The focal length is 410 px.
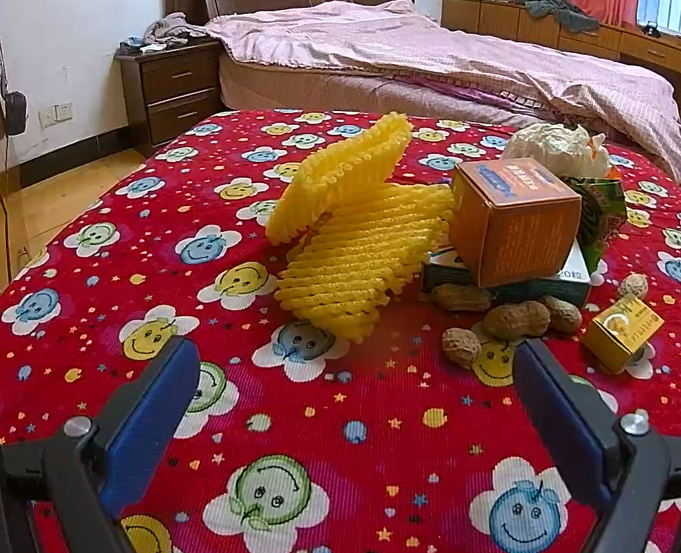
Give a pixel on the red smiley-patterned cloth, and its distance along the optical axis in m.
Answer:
(363,452), 0.139 m

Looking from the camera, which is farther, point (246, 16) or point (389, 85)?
point (246, 16)

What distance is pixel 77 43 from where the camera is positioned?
1389mm

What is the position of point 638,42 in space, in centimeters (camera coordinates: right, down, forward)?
(225.7, -169.3, 206.3)

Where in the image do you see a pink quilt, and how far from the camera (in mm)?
[430, 55], 1162 mm

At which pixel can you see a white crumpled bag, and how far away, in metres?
(555, 148), 0.215 metres

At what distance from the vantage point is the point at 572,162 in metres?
0.211

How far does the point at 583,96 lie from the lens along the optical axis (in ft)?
2.553

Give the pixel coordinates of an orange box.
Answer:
(516, 221)

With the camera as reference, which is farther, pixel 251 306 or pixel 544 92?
pixel 544 92

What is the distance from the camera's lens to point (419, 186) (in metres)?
0.187

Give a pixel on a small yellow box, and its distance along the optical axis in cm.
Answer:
(625, 330), 15.6 cm

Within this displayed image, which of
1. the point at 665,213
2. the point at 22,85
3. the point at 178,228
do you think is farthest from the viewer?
the point at 22,85

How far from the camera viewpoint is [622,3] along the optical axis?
83.96 inches

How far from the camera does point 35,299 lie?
192mm

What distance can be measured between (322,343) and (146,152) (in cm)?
191.1

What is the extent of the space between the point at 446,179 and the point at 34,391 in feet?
1.042

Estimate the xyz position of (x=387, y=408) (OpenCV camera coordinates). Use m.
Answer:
(0.018, 0.052, 0.154)

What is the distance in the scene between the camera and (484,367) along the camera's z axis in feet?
0.550

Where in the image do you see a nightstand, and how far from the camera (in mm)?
(172, 88), 1572 mm

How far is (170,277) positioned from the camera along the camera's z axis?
21.8 cm

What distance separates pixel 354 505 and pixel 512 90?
1079 millimetres

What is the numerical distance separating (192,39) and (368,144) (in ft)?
6.060
